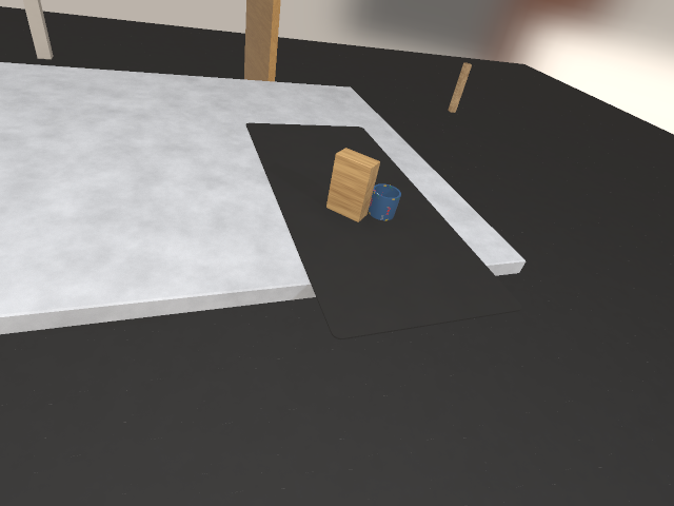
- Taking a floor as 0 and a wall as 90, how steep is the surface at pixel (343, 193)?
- 90°
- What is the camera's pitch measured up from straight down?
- 53°
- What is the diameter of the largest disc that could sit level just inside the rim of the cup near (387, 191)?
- 3.9cm
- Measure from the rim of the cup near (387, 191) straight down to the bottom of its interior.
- 3.7cm
